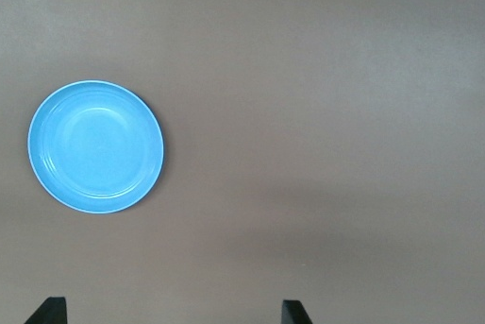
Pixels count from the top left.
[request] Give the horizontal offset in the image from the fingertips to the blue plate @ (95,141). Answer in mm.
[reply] left: 144 mm
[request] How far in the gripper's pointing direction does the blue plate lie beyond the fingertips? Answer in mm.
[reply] 395 mm
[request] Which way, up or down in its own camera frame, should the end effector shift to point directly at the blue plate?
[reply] up
